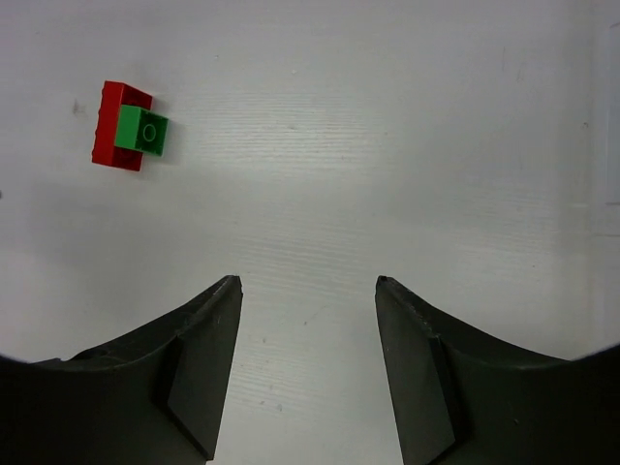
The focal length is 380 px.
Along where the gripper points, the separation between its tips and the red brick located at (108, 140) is 0.155 meters.
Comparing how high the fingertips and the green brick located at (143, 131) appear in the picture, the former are lower.
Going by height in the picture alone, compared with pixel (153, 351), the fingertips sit higher.
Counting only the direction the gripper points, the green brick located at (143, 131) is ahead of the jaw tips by 0.159 meters.
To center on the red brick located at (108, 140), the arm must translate left.
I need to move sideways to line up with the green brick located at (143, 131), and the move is 0.122 meters to the left.
